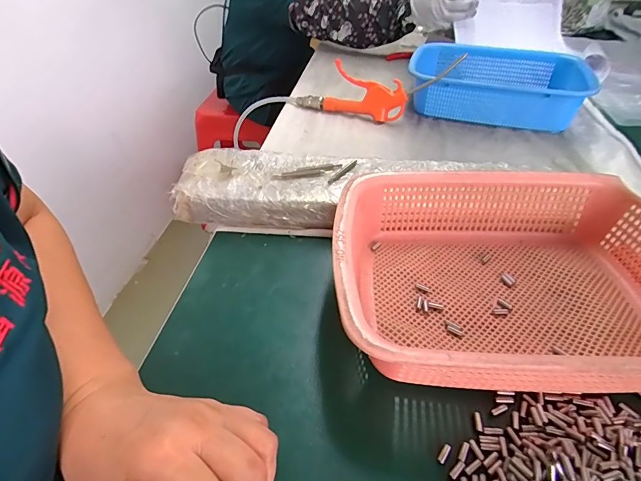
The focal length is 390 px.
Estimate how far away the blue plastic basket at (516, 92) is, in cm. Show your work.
Edges: (407, 70), (599, 89)
Real span ≈ 33.6 cm
Span in the image = sqrt((599 - 407)^2 + (89 - 70)^2) = 193 px
Depth = focal length * real span / span in the image = 390 * 33.6 / 193 = 67.9 cm
